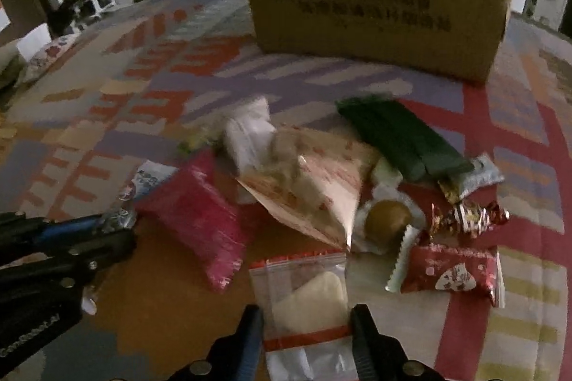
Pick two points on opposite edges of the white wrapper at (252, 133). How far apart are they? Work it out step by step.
Physical size ≈ 3.3 cm
Endpoints: (224, 144), (274, 126)
Size in the image = √((274 - 224)² + (144 - 126)²) = 53 px
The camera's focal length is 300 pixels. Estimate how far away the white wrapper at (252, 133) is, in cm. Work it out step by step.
Distance from the camera = focal length × physical size / size in the image = 300 × 3.3 / 53 = 18.7 cm
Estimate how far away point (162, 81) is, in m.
0.268
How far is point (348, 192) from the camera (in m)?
0.141
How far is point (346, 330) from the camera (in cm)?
11.0
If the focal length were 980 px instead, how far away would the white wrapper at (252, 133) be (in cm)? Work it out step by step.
Distance from the camera = focal length × physical size / size in the image = 980 × 3.3 / 53 = 61.0 cm
